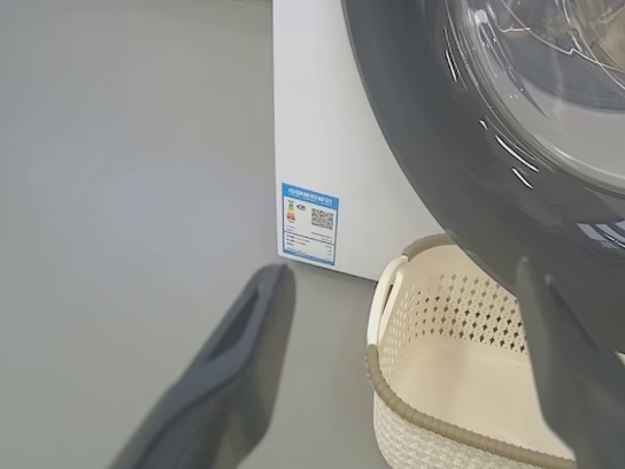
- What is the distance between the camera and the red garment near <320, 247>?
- There isn't a red garment in this view.
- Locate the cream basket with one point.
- <491, 399>
